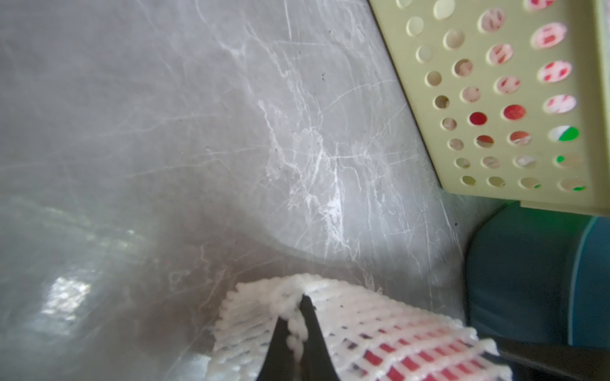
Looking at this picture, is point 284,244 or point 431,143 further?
point 431,143

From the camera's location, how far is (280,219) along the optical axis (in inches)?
4.27

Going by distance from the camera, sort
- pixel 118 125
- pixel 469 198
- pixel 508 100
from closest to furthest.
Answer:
pixel 118 125 → pixel 508 100 → pixel 469 198

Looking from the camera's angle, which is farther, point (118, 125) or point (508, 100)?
point (508, 100)

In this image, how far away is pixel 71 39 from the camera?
70 millimetres

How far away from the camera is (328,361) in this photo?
0.205 feet

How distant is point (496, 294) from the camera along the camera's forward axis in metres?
0.19

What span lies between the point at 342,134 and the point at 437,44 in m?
0.07

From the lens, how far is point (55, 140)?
69mm

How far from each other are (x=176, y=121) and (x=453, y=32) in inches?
5.40

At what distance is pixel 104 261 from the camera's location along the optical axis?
0.250 ft

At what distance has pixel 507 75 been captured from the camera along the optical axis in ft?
0.33

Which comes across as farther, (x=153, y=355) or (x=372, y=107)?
(x=372, y=107)

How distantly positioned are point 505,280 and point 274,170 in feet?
0.72

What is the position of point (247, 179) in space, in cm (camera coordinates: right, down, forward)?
(-2.3, -0.3, 10.0)

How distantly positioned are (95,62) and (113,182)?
3.9cm

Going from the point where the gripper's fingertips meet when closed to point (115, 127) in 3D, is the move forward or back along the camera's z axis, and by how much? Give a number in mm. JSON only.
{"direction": "back", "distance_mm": 19}

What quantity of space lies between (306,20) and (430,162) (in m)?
0.13

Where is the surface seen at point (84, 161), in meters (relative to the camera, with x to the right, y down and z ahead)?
(-0.073, -0.008, 0.073)

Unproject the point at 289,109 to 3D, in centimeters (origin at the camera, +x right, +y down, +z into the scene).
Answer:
(-0.4, -3.7, 10.9)

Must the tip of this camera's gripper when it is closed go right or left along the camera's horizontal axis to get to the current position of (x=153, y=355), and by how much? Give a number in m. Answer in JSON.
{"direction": "left", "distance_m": 0.057}

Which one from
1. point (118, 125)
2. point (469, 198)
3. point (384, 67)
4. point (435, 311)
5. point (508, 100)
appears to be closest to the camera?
point (118, 125)

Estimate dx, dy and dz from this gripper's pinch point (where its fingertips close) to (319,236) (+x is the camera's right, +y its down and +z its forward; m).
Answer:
(0.012, -0.025, 0.025)

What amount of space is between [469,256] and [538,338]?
0.07 meters

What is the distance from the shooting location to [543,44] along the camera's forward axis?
0.286ft

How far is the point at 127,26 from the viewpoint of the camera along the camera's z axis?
77 mm

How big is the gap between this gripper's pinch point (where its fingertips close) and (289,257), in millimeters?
23
